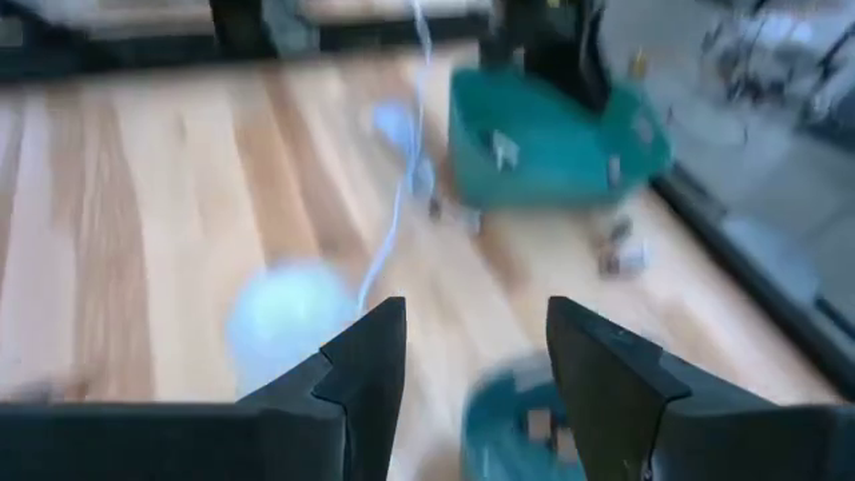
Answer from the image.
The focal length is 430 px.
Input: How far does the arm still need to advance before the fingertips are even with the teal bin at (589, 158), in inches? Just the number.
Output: 15.7
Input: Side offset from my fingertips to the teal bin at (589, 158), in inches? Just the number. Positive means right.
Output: 6.6
